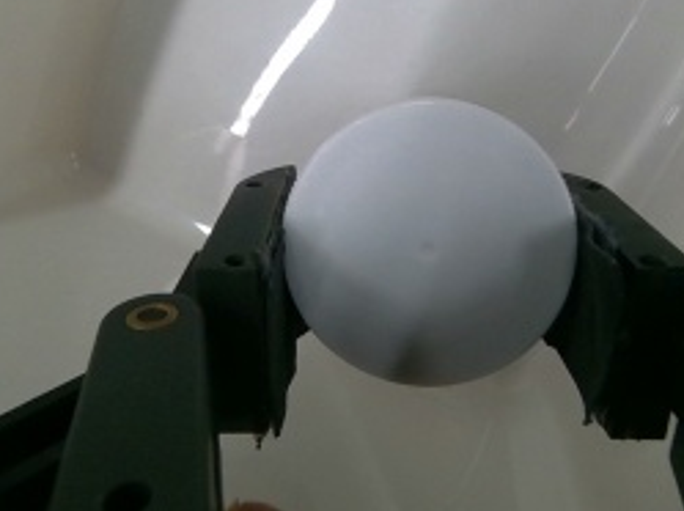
Operator: Looking at the white ball, how wide is it?
Robot: about 4.4 cm
Operator: In this picture, how far from the camera is the white ball?
Robot: about 8.9 cm
